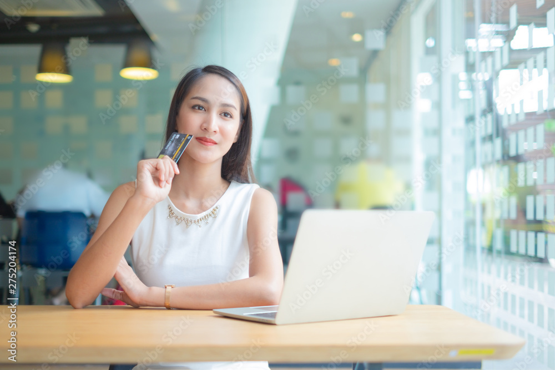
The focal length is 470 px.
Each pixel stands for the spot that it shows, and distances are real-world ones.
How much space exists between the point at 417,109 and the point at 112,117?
82.8 inches

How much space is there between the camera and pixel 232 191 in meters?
1.62

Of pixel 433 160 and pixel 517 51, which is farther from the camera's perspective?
pixel 433 160

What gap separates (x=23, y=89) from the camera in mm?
3232

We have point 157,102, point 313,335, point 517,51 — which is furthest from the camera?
point 157,102

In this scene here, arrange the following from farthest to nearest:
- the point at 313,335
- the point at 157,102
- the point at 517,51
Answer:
1. the point at 157,102
2. the point at 517,51
3. the point at 313,335

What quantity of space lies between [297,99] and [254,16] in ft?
2.09

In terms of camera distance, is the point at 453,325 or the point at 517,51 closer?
the point at 453,325

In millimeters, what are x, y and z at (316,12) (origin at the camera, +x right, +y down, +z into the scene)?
(271, -1197, 3242)

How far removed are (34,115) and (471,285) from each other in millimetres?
3194

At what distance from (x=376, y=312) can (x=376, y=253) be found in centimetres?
15

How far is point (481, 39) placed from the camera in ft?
9.77

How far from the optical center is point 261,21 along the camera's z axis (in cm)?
320

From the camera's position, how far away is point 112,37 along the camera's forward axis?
3.25m

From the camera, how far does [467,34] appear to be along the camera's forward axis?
314cm

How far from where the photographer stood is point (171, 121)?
5.59 feet

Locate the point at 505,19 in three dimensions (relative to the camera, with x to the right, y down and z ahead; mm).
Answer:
(1312, -955, 2691)

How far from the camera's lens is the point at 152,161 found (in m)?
1.20

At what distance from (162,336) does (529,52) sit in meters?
2.39

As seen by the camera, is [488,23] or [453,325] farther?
[488,23]

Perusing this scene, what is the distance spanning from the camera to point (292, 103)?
3.17 metres

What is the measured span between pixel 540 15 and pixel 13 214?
3.41 meters

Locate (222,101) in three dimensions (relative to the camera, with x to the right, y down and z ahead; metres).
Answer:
(-0.19, -0.28, 1.58)
